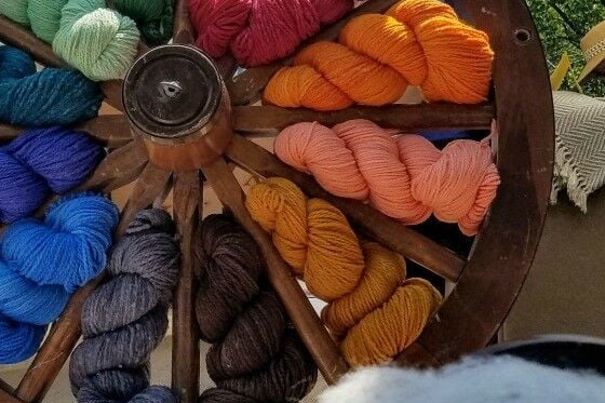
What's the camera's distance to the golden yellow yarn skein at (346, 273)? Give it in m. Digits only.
1.29

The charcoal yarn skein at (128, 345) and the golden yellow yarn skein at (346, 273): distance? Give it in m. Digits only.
0.23

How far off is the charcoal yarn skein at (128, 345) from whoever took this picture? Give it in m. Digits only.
1.30

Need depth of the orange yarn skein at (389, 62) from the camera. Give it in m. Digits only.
1.31

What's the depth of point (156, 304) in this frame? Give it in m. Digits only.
1.32

